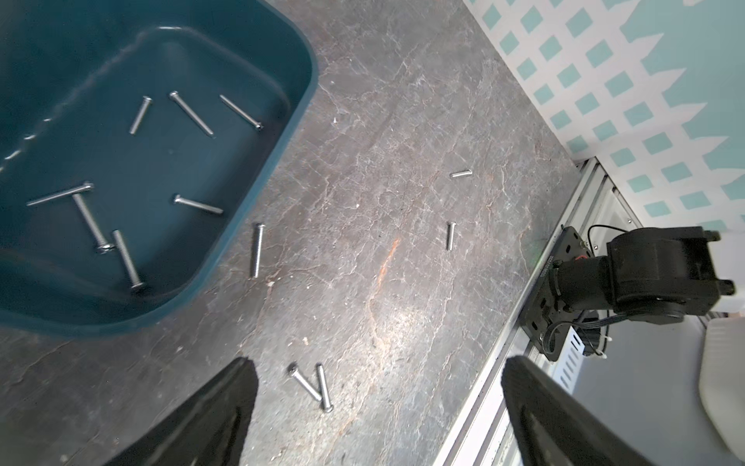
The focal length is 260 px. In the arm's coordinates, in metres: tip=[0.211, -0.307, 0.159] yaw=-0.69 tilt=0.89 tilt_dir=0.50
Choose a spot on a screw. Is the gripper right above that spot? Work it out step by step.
Screw: at (174, 96)
Where the gripper would land: (304, 345)
Offset right in the image ~ -0.127 m
Offset up in the image ~ 0.187 m
Image right, in the arm's axes = (cos(yaw), sin(yaw)) = (cos(-0.69), sin(-0.69)) = (0.771, -0.637)
Image up, in the arm's axes = (-sin(yaw), cos(yaw)) = (0.637, 0.771)
Move = offset right * image right + offset up * image up = -0.127 * (0.771, -0.637) + 0.187 * (0.637, 0.771) = (0.021, 0.225) m
New position = tip + move = (0.211, -0.307) + (0.021, 0.225) = (0.232, -0.082) m
Length of the move = sqrt(0.021**2 + 0.225**2) = 0.226 m
Lined up (within 0.02 m)? 0.226 >= 0.02, so no
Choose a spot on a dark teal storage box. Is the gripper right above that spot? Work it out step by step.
Dark teal storage box: at (89, 55)
Where the gripper would land: (304, 345)
Offset right in the image ~ -0.178 m
Offset up in the image ~ 0.194 m
Image right, in the arm's axes = (cos(yaw), sin(yaw)) = (cos(-0.69), sin(-0.69)) = (0.771, -0.637)
Image up, in the arm's axes = (-sin(yaw), cos(yaw)) = (0.637, 0.771)
Move = offset right * image right + offset up * image up = -0.178 * (0.771, -0.637) + 0.194 * (0.637, 0.771) = (-0.014, 0.263) m
New position = tip + move = (0.211, -0.307) + (-0.014, 0.263) = (0.197, -0.044) m
Length of the move = sqrt((-0.014)**2 + 0.263**2) = 0.263 m
Lined up (within 0.02 m)? 0.263 >= 0.02, so no
